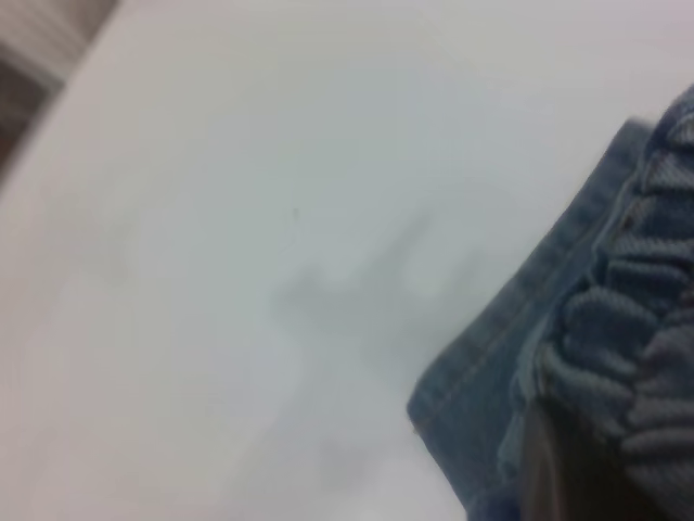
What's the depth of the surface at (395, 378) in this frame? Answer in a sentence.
The depth of the surface at (395, 378) is 33.8 centimeters.

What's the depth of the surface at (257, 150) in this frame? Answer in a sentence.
The depth of the surface at (257, 150) is 47.1 centimeters.

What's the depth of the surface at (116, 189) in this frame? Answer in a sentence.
The depth of the surface at (116, 189) is 56.3 centimeters.

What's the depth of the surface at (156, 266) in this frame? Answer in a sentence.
The depth of the surface at (156, 266) is 48.6 centimeters.

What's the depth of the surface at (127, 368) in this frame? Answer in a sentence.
The depth of the surface at (127, 368) is 46.0 centimeters.

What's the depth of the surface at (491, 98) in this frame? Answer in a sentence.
The depth of the surface at (491, 98) is 37.3 centimeters.

